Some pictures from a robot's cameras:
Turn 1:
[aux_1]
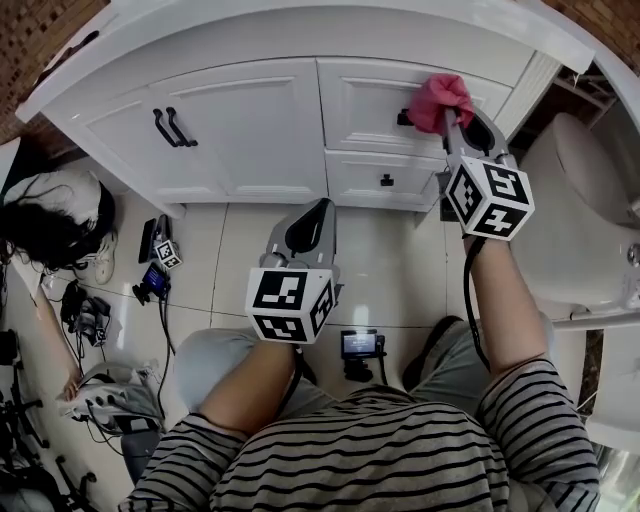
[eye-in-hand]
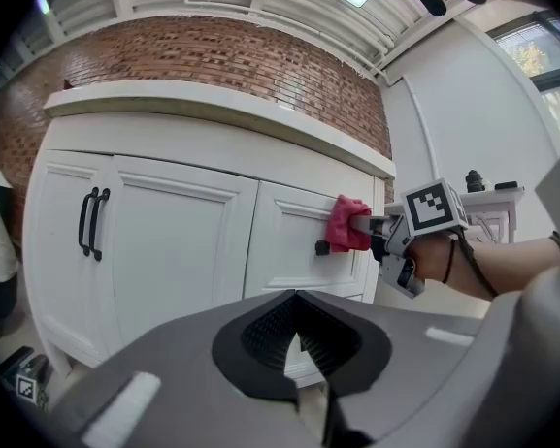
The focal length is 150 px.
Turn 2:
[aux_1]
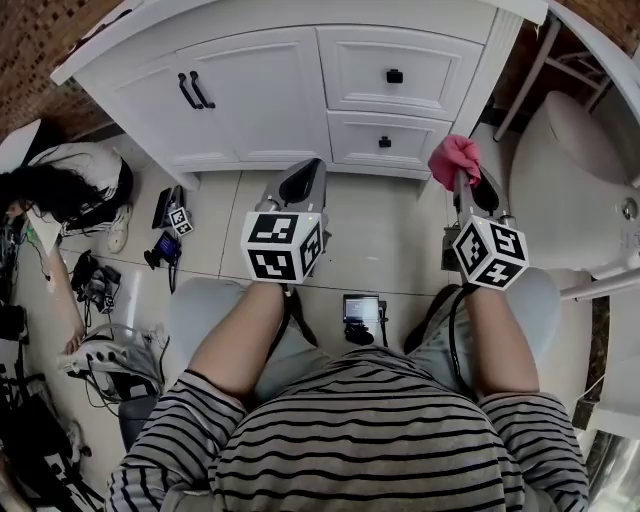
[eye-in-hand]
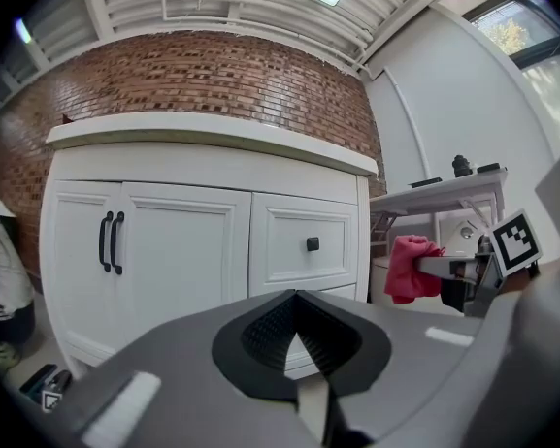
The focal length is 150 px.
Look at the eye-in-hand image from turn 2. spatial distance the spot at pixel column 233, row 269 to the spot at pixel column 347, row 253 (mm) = 294
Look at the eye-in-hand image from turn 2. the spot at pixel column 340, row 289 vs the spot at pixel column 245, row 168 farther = spot at pixel column 340, row 289
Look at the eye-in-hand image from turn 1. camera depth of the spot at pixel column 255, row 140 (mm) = 259
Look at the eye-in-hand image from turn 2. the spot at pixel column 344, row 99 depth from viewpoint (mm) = 1095
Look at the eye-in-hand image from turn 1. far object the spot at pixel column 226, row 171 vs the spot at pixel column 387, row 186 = spot at pixel column 387, row 186
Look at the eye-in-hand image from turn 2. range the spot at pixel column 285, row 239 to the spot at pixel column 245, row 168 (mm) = 183
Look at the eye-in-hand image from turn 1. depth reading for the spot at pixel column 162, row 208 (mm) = 213
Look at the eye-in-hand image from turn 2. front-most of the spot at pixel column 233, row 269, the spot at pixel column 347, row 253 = spot at pixel column 233, row 269
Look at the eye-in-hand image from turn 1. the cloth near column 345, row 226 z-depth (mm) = 279
